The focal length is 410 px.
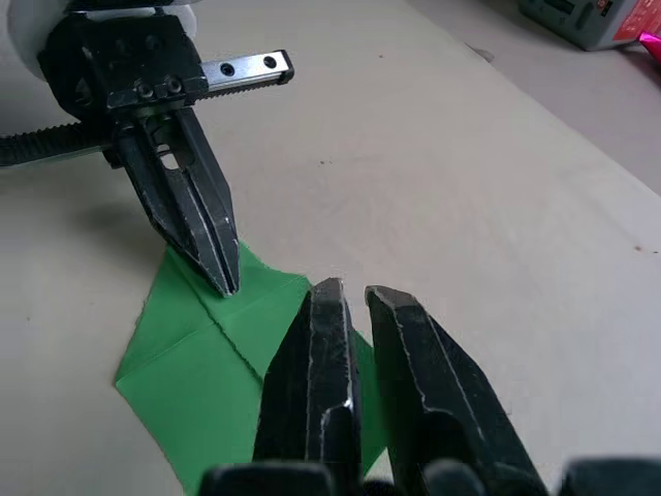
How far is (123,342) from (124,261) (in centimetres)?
3.5

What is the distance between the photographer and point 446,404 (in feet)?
0.198

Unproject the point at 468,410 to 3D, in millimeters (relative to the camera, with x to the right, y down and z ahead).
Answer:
(21, 25, 60)

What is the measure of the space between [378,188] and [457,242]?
0.048 meters

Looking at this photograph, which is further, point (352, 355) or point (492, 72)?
point (492, 72)

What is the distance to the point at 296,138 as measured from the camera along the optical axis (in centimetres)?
23.0

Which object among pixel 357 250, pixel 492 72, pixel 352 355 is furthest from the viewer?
pixel 492 72

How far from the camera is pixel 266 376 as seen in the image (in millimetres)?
68

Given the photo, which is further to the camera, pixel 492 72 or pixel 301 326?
pixel 492 72

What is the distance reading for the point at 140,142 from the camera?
0.151m

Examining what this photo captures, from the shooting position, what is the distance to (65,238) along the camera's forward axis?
0.163 metres

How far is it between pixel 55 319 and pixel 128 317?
2.4cm

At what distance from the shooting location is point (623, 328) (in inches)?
6.89

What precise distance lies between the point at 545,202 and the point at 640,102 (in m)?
0.197

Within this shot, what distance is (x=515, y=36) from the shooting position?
1.260 ft

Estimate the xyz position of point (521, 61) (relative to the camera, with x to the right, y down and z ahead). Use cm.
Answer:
(16.5, -16.1, 34.8)

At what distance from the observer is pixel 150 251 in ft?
0.542

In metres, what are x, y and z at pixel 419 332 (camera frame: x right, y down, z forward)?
(0.016, 0.016, 0.074)

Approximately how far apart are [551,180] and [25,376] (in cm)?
26.7

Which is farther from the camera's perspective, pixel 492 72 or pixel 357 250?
pixel 492 72

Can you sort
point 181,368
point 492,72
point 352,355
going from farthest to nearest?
point 492,72 > point 181,368 > point 352,355

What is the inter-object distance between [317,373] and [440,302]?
116mm

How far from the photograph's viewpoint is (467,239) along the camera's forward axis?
0.197 metres
